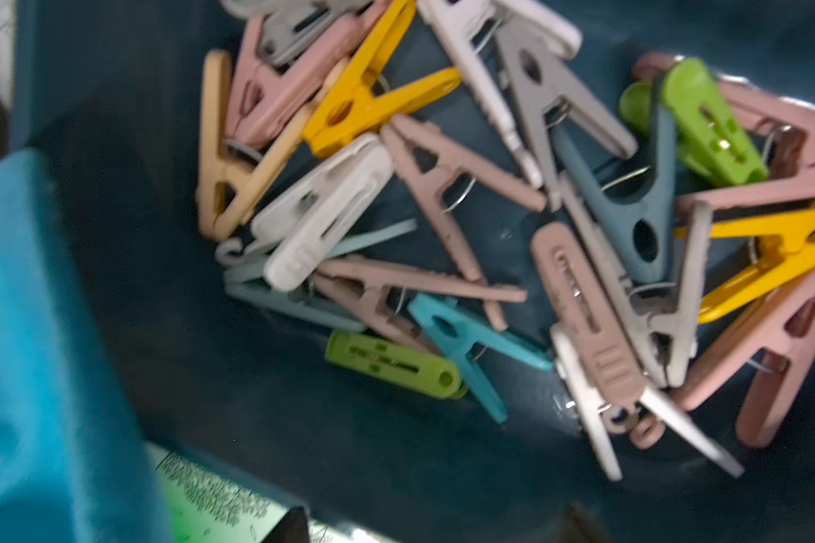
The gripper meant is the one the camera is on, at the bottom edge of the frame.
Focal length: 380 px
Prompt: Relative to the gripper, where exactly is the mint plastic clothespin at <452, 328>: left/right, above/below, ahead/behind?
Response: Right by 0.3 in, then up by 0.7 in, then forward by 2.5 in.

